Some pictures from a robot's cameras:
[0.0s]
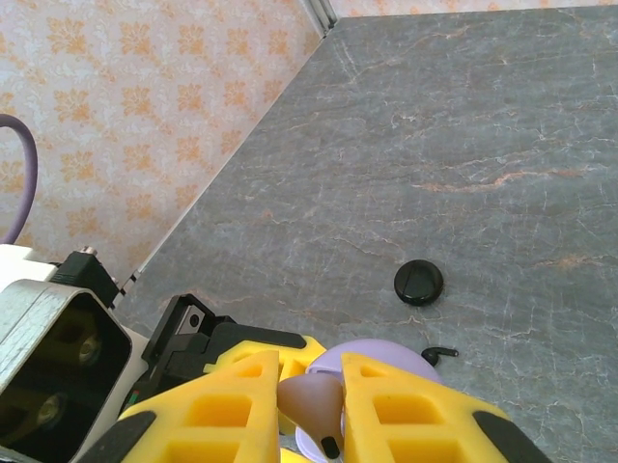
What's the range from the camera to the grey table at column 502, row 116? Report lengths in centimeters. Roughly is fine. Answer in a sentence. The grey table at column 502, row 116 appears at a camera distance of 45cm.
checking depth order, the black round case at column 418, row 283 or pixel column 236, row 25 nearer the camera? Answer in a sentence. Of the black round case at column 418, row 283 and pixel column 236, row 25, the camera is closer to the black round case at column 418, row 283.
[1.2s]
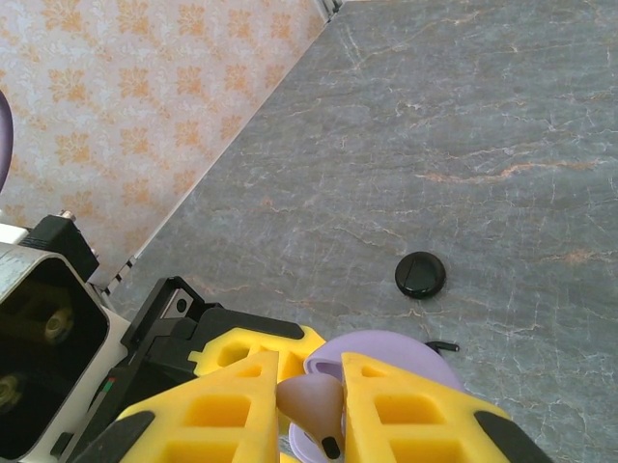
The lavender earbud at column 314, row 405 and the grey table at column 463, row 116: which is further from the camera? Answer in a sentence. Ranking the lavender earbud at column 314, row 405 and the grey table at column 463, row 116 by depth, the farther comes out as the grey table.
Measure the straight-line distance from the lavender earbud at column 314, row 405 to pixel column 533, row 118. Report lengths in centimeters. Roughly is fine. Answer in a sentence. Measured in 3D, the distance from the lavender earbud at column 314, row 405 to pixel column 533, row 118 is 44cm.
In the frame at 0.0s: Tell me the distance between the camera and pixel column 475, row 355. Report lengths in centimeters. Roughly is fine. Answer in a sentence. Pixel column 475, row 355 has a depth from the camera of 34cm.
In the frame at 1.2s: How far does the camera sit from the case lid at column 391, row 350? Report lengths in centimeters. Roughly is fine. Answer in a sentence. The estimated depth of the case lid at column 391, row 350 from the camera is 11cm.
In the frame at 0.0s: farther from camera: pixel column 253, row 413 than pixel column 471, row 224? No
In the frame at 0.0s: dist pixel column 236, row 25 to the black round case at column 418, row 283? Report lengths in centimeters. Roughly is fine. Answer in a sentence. The segment joining pixel column 236, row 25 and the black round case at column 418, row 283 has a length of 59cm.
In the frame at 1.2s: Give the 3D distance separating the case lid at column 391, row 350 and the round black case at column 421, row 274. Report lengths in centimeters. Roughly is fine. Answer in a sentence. The segment joining the case lid at column 391, row 350 and the round black case at column 421, row 274 has a length of 28cm.
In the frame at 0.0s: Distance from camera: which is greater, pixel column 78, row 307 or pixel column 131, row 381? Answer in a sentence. In terms of distance to the camera, between pixel column 78, row 307 and pixel column 131, row 381 the larger belongs to pixel column 131, row 381.
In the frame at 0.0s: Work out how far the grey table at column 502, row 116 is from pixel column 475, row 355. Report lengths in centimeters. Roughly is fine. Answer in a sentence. Taking depth into account, the grey table at column 502, row 116 and pixel column 475, row 355 are 29cm apart.
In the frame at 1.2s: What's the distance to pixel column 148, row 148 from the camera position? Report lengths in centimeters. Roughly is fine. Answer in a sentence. The distance from the camera to pixel column 148, row 148 is 66cm.
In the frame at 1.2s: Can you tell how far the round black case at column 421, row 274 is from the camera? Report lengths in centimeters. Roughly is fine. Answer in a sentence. From the lens, the round black case at column 421, row 274 is about 37cm away.
